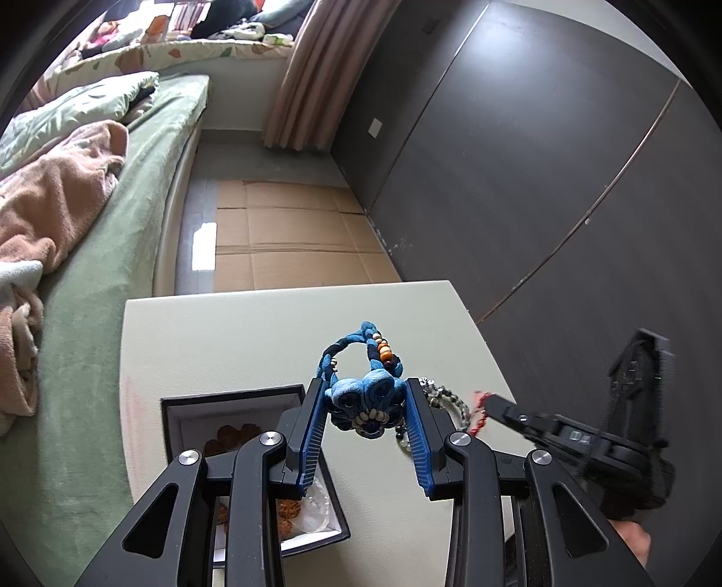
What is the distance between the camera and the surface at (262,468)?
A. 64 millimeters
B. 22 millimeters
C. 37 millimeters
A
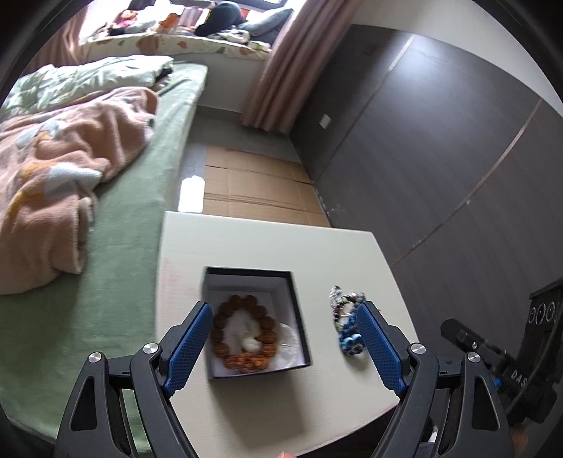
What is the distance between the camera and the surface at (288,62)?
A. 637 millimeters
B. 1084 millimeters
B
